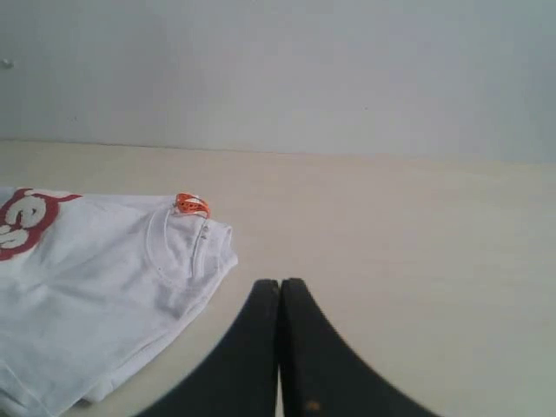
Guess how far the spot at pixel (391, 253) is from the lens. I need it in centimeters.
About 47.0 cm.

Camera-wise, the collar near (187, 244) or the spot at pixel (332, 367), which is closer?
Closer: the spot at pixel (332, 367)

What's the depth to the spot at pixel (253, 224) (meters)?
Roughly 0.510 m from the viewpoint.

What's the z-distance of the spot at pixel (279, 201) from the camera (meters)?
The camera is 0.563 m from the spot at pixel (279, 201).

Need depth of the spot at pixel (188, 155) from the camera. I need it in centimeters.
About 68.2 cm.

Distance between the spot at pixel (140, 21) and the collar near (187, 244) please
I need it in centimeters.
Roughly 34.3 cm.

